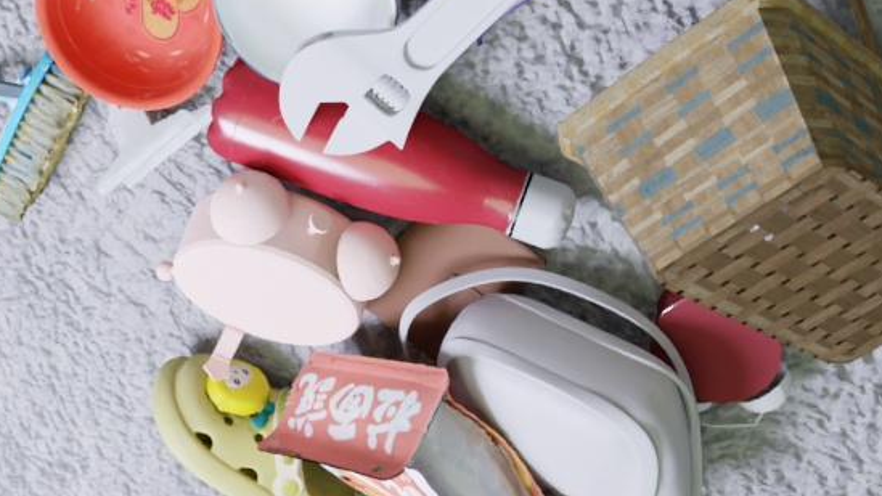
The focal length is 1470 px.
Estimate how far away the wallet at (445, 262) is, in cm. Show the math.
Edges: (390, 338), (508, 236)
Physical size parallel to the image plane ≈ 10.7 cm
Apparent size = √((508 − 390)² + (338 − 236)²) = 156 px
Depth = focal length × physical size ÷ apparent size = 1470 × 10.7 ÷ 156 = 100.8 cm
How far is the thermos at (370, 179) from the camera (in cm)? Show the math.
Edges: (212, 110), (574, 212)
Physical size parallel to the image plane ≈ 24.2 cm
Apparent size = √((574 − 212)² + (212 − 110)²) = 376 px
Depth = focal length × physical size ÷ apparent size = 1470 × 24.2 ÷ 376 = 94.6 cm
